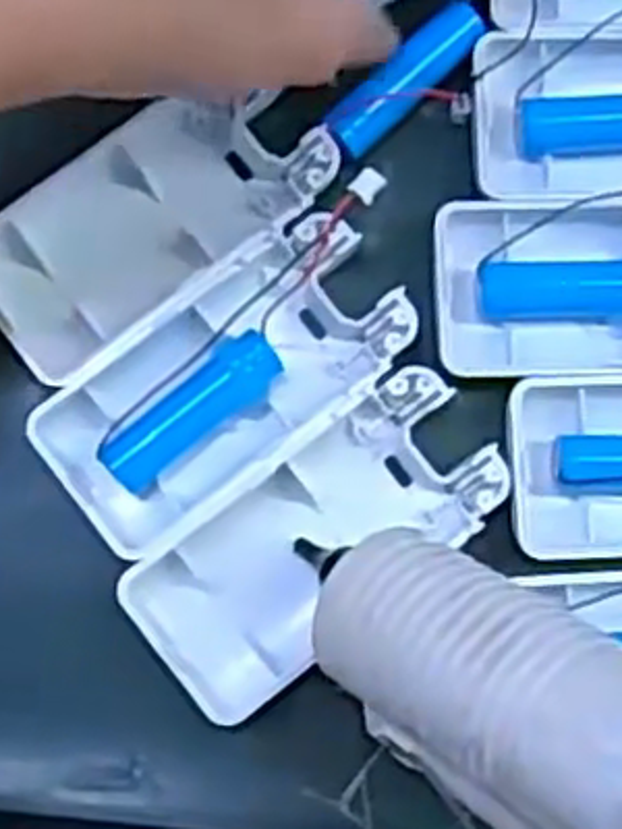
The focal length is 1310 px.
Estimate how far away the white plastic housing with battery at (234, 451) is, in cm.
32.2
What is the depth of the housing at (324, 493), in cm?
31.7
